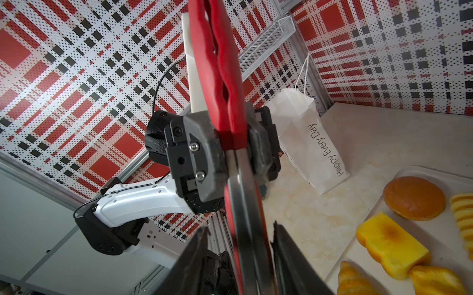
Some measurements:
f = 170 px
If the robot picked up the round brown bun, it would carry it to the white paper bag @ x=308, y=146 by moving it to the left in the frame.
Vertical direction of the croissant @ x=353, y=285 from the white paper bag @ x=308, y=146 in the frame: down
Along the image's vertical axis, the round brown bun is displaced from the white paper bag @ x=308, y=146 in this direction: down.
Horizontal centring requires the croissant to move toward the left.
